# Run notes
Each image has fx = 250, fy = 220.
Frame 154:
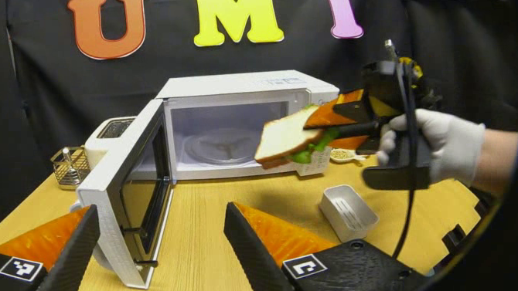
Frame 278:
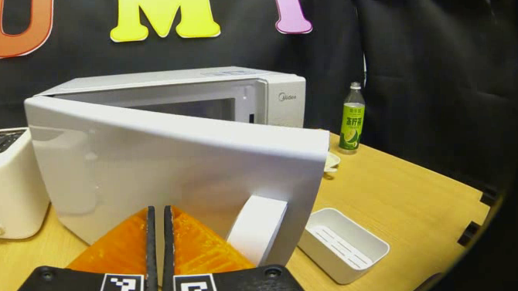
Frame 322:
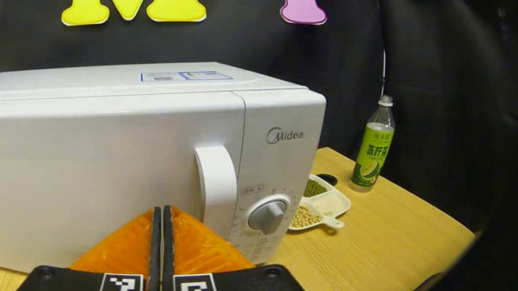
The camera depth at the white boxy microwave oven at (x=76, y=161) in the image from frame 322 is 11.4 cm.
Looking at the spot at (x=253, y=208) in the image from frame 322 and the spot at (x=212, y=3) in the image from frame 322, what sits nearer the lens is the spot at (x=253, y=208) in the image from frame 322.
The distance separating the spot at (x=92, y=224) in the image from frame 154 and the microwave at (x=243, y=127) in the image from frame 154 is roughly 63.6 cm.
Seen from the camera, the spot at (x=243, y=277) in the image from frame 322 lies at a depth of 7.9 cm.
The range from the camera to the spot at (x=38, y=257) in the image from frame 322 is 13.5 cm.
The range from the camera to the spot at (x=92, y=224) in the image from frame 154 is 11.4 cm.
